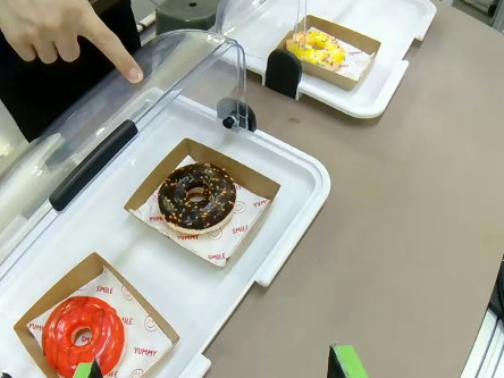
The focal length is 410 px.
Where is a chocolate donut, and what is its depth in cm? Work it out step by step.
Position in the image: (190, 215)
Opposite edges: (158, 198), (235, 198)
Size in the image = 235 - 158 = 77 px
Actual size: about 9.1 cm
Distance from the camera = focal length * actual size / size in the image = 410 * 9.1 / 77 = 48.5 cm
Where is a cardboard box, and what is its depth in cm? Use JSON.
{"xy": [363, 43], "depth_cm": 61.5}
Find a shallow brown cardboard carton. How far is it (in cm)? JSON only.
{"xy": [245, 175], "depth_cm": 50.5}
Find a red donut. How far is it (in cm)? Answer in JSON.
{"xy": [78, 313], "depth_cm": 42.2}
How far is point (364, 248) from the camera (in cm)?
47.7
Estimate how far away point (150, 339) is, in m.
0.431
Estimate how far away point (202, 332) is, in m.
0.433
